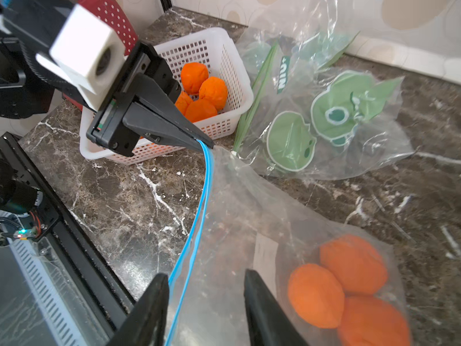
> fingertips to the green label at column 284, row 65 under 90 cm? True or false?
True.
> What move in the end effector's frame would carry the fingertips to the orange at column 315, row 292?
Right by 14.0 cm, down by 15.5 cm and forward by 9.8 cm.
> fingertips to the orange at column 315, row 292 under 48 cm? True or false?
True.
